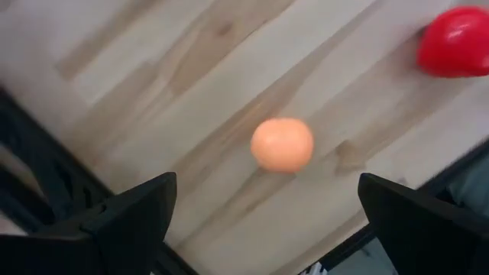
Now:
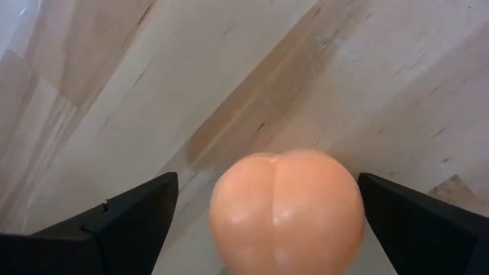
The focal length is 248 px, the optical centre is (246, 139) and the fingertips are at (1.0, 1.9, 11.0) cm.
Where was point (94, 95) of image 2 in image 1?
[185, 89]
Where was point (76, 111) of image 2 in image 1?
[173, 95]
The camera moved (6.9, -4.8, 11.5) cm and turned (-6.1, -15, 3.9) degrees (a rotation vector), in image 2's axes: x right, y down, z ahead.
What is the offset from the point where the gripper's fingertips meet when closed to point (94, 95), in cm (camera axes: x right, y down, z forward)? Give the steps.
Match in image 1: (185, 89)
Lens distortion: small
Without the rotation = (185, 89) rotated by (6.1, 15, -3.9) degrees = (246, 65)
Shift in x = 246 - 94 = 152 px
Pixels from centre = 246 - 246 = 0 px
Depth = (focal length · move right - pixels from centre · move ahead) / shift = (248 · 6.9 - 0 · 11.5) / 152 = (1711.2 - 0) / 152 = 1711.2 / 152 = 11.3 cm
Right of the camera = (x - centre x) · depth / focal length = (94 - 246) · 11.3 / 248 = -6.9 cm
Down from the camera = (y - centre y) · depth / focal length = (95 - 139) · 11.3 / 248 = -2.0 cm
From the fingertips = (right, down, depth) - fingertips = (-6.9, -2.0, 11.3) - (1.0, 1.9, 11.0) = (-7.9, -3.9, 0.3) cm
Is that point where the fingertips would close? no
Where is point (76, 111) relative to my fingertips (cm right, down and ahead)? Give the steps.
Match in image 1: (173, 95)
Lens distortion: small
Without the rotation = (173, 95) rotated by (6.1, 15, -3.9) degrees = (235, 72)
Shift in x = 235 - 76 = 159 px
Pixels from centre = 235 - 246 = -11 px
Depth = (focal length · move right - pixels from centre · move ahead) / shift = (248 · 6.9 - (-11) · 11.5) / 159 = (1711.2 - (-126.5)) / 159 = 1837.7 / 159 = 11.6 cm
Right of the camera = (x - centre x) · depth / focal length = (76 - 246) · 11.6 / 248 = -8.0 cm
Down from the camera = (y - centre y) · depth / focal length = (111 - 139) · 11.6 / 248 = -1.3 cm
From the fingertips = (right, down, depth) - fingertips = (-8.0, -1.3, 11.6) - (1.0, 1.9, 11.0) = (-9.0, -3.2, 0.6) cm
Is that point where the fingertips would close? no
